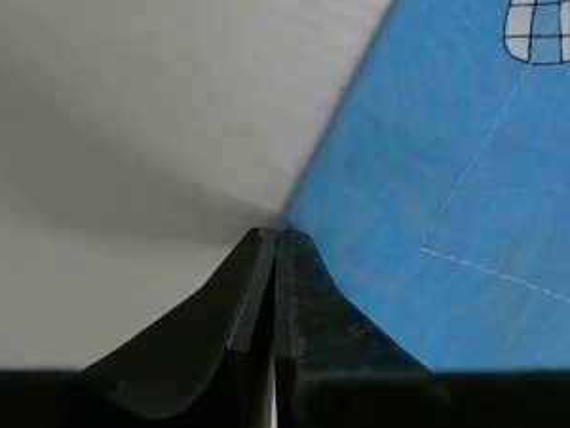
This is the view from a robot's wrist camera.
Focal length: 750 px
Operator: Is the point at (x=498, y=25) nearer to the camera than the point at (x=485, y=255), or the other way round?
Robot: point at (x=498, y=25)
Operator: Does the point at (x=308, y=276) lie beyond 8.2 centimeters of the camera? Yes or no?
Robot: Yes.
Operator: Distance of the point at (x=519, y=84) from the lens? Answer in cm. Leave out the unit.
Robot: 13.9
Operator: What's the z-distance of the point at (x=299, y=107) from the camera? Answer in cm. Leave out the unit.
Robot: 14.2
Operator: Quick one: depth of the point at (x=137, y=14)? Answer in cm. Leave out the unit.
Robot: 13.3
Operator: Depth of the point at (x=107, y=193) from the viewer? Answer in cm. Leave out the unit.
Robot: 14.9
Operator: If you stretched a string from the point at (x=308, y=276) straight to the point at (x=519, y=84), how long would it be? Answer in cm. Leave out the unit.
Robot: 5.9
